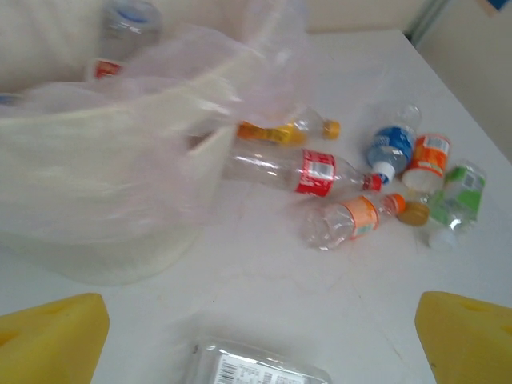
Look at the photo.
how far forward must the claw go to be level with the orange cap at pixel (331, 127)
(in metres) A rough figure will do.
Approximately 0.41 metres
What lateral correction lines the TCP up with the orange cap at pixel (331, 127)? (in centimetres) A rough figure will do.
11 centimetres right
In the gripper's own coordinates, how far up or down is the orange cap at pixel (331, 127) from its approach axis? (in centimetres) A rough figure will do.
5 centimetres down
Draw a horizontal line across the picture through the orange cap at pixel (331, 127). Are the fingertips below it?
Yes
